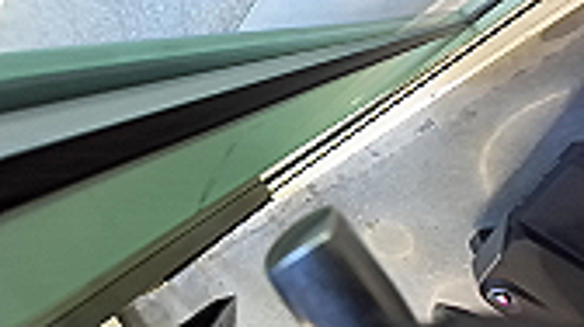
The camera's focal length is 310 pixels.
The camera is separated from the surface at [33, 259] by 5 inches.
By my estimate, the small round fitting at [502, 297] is 30 inches from the camera.
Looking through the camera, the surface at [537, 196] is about 28 inches away.
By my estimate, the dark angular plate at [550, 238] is 28 inches from the camera.
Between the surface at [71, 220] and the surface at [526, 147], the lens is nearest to the surface at [71, 220].
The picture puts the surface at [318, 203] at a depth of 54 inches.
